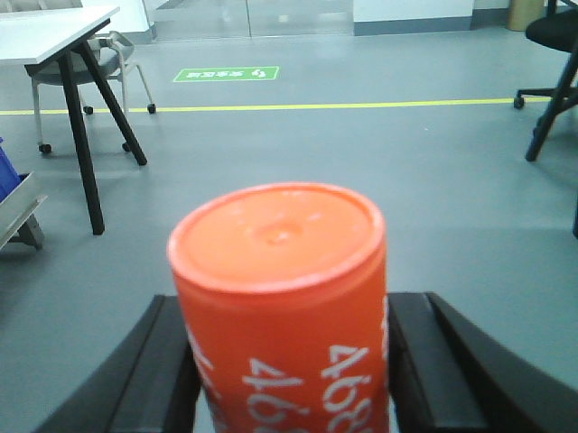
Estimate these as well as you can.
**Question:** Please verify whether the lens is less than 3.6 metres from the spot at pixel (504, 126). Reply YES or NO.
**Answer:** YES

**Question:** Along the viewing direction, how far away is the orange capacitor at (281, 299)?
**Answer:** approx. 0.07 metres

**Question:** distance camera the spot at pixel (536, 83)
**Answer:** approx. 2.68 metres

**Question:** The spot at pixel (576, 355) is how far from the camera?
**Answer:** approx. 1.19 metres

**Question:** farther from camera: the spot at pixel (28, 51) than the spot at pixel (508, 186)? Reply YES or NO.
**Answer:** NO

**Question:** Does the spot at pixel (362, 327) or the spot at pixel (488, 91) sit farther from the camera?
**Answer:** the spot at pixel (488, 91)

